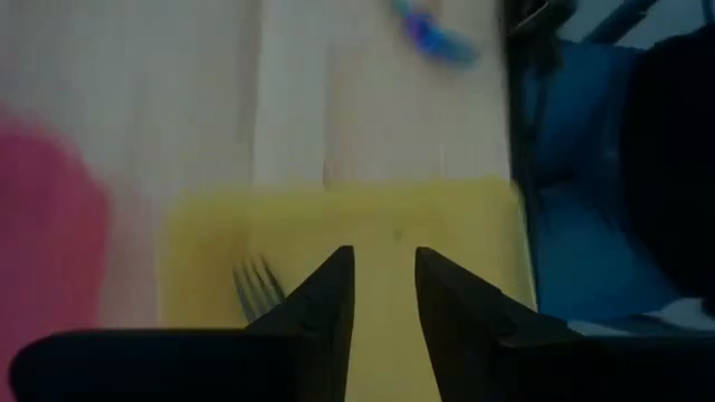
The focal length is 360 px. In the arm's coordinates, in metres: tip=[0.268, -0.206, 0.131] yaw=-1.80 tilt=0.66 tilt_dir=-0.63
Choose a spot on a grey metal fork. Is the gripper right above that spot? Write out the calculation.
Grey metal fork: pixel (261, 295)
Where the gripper would land: (315, 283)
Gap right in the image ≈ -0.034 m
Gap up in the image ≈ -0.008 m
Image right, in the arm's axes = (cos(yaw), sin(yaw)) = (cos(-1.80), sin(-1.80)) = (-0.227, -0.974)
Image up, in the arm's axes = (-sin(yaw), cos(yaw)) = (0.974, -0.227)
Move = gap right × image right + gap up × image up = -0.034 × (-0.227, -0.974) + (-0.008) × (0.974, -0.227) = (0.000, 0.035) m
New position = tip + move = (0.268, -0.206) + (0.000, 0.035) = (0.268, -0.171) m
Distance to move = √(0.000² + 0.035²) = 0.035 m
Lined up (within 0.02 m)? 0.035 ≥ 0.02, so no
